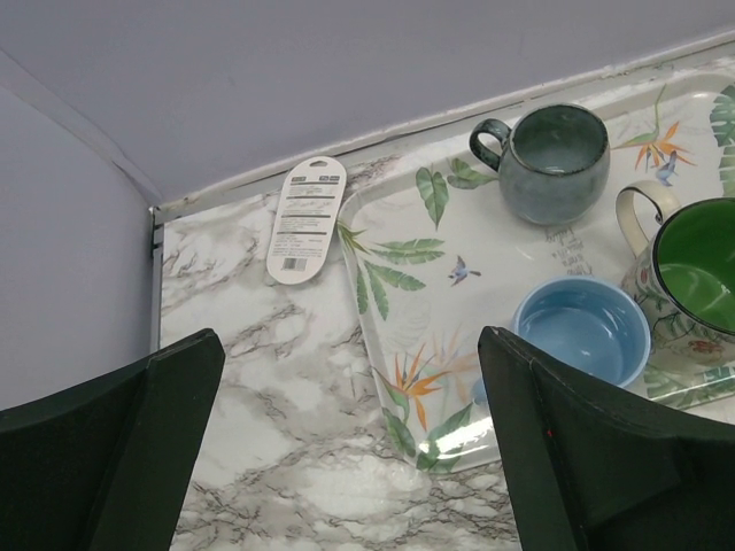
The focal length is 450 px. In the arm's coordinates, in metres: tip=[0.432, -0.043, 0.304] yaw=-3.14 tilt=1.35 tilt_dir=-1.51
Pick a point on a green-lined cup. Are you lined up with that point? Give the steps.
Green-lined cup: at (695, 277)
Going straight down, the gripper lands at: (433, 442)
Offset right in the image ≈ 0.237 m
Offset up in the image ≈ 0.124 m
Image right, in the arm's axes = (cos(yaw), sin(yaw)) = (cos(-3.14), sin(-3.14)) = (-1.000, -0.002)
Image up, in the arm's axes = (-sin(yaw), cos(yaw)) = (0.002, -1.000)
Move = offset right · image right + offset up · image up = 0.237 · (-1.000, -0.002) + 0.124 · (0.002, -1.000) = (-0.237, -0.124) m
New position = tip + move = (0.432, -0.043) + (-0.237, -0.124) = (0.195, -0.167) m
Length of the move = √((-0.237)² + (-0.124)²) = 0.267 m
Lined up (within 0.02 m)? 0.267 ≥ 0.02, so no
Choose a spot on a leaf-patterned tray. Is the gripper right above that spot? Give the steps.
Leaf-patterned tray: at (402, 333)
Going straight down, the gripper lands at: (433, 442)
Offset right in the image ≈ -0.023 m
Offset up in the image ≈ 0.102 m
Image right, in the arm's axes = (cos(yaw), sin(yaw)) = (cos(-3.14), sin(-3.14)) = (-1.000, -0.002)
Image up, in the arm's axes = (-sin(yaw), cos(yaw)) = (0.002, -1.000)
Move = offset right · image right + offset up · image up = -0.023 · (-1.000, -0.002) + 0.102 · (0.002, -1.000) = (0.023, -0.102) m
New position = tip + move = (0.432, -0.043) + (0.023, -0.102) = (0.455, -0.145) m
Length of the move = √(0.023² + (-0.102)²) = 0.105 m
Lined up (within 0.02 m)? 0.105 ≥ 0.02, so no
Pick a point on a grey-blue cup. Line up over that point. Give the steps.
Grey-blue cup: at (557, 161)
Going straight down, the gripper lands at: (433, 442)
Offset right in the image ≈ 0.135 m
Offset up in the image ≈ 0.227 m
Image right, in the arm's axes = (cos(yaw), sin(yaw)) = (cos(-3.14), sin(-3.14)) = (-1.000, -0.002)
Image up, in the arm's axes = (-sin(yaw), cos(yaw)) = (0.002, -1.000)
Move = offset right · image right + offset up · image up = 0.135 · (-1.000, -0.002) + 0.227 · (0.002, -1.000) = (-0.135, -0.227) m
New position = tip + move = (0.432, -0.043) + (-0.135, -0.227) = (0.297, -0.270) m
Length of the move = √((-0.135)² + (-0.227)²) = 0.264 m
Already lined up (within 0.02 m)? 0.264 ≥ 0.02, so no
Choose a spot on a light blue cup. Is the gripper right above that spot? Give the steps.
Light blue cup: at (580, 333)
Going straight down, the gripper lands at: (433, 442)
Offset right in the image ≈ 0.137 m
Offset up in the image ≈ 0.085 m
Image right, in the arm's axes = (cos(yaw), sin(yaw)) = (cos(-3.14), sin(-3.14)) = (-1.000, -0.002)
Image up, in the arm's axes = (-sin(yaw), cos(yaw)) = (0.002, -1.000)
Move = offset right · image right + offset up · image up = 0.137 · (-1.000, -0.002) + 0.085 · (0.002, -1.000) = (-0.137, -0.085) m
New position = tip + move = (0.432, -0.043) + (-0.137, -0.085) = (0.295, -0.128) m
Length of the move = √((-0.137)² + (-0.085)²) = 0.161 m
Lined up (within 0.02 m)? 0.161 ≥ 0.02, so no
